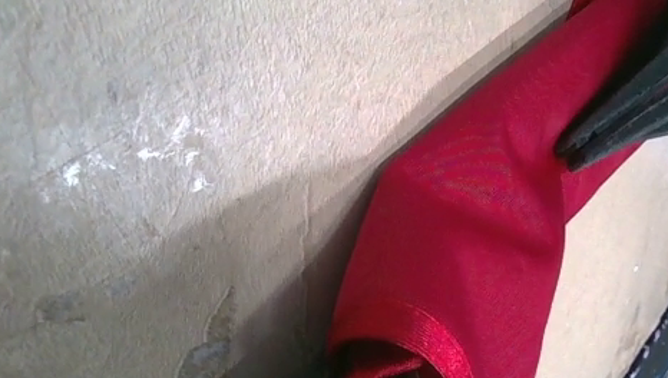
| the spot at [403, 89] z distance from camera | 14.5 cm |
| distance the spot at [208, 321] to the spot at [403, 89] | 6.8 cm |
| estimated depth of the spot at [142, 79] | 9.9 cm |
